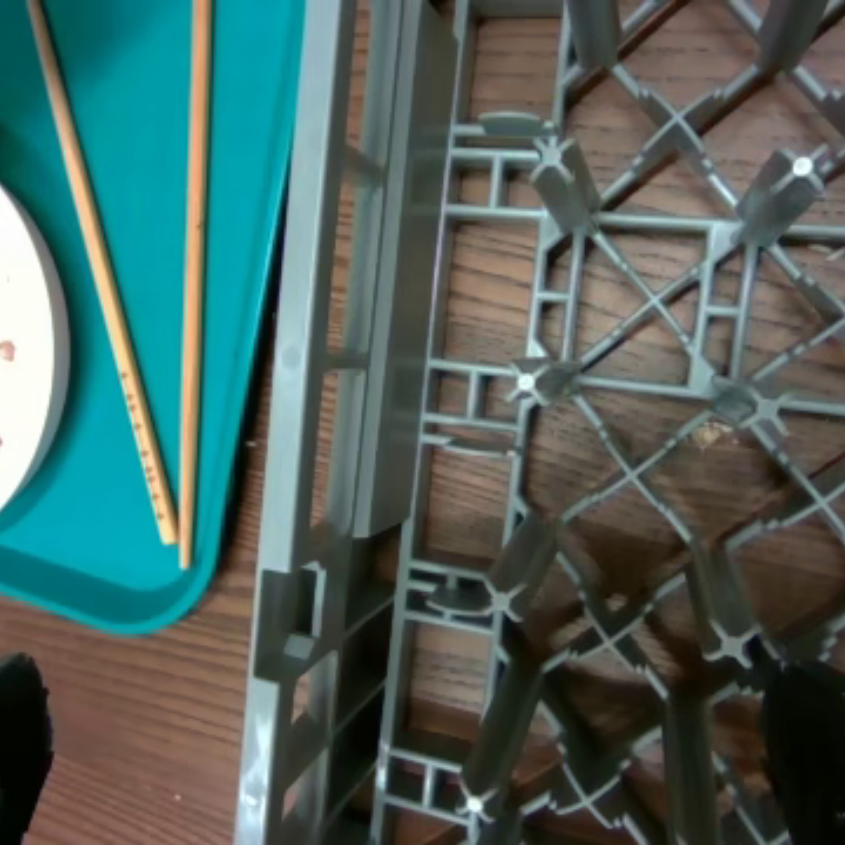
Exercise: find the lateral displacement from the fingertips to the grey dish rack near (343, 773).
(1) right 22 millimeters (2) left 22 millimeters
(2)
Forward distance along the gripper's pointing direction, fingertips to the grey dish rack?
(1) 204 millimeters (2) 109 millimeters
(2)
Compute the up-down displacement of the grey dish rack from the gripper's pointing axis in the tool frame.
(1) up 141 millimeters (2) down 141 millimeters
(2)
